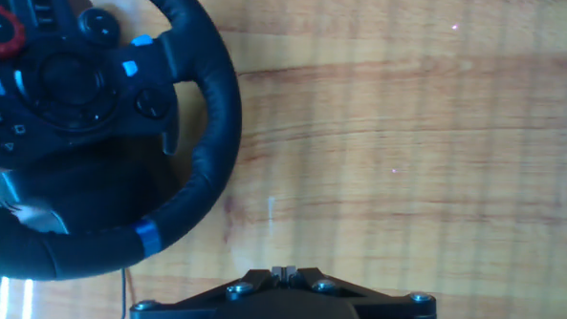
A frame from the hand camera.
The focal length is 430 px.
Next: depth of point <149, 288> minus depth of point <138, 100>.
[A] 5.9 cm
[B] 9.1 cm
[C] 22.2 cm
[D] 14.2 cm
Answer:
[D]
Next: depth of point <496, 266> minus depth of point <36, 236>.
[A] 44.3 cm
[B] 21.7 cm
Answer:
[B]
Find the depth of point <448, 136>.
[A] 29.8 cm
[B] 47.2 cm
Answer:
[B]
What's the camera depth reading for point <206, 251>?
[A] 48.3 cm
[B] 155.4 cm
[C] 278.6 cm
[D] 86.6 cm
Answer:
[A]
